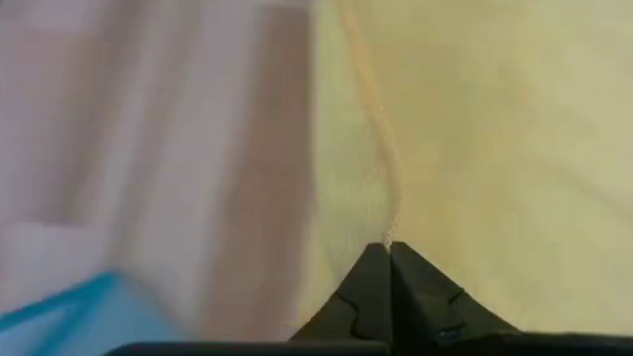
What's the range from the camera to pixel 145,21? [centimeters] 22.5
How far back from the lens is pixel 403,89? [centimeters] 21.7
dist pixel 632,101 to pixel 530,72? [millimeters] 61
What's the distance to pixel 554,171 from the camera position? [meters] 0.205
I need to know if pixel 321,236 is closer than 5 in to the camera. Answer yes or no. no
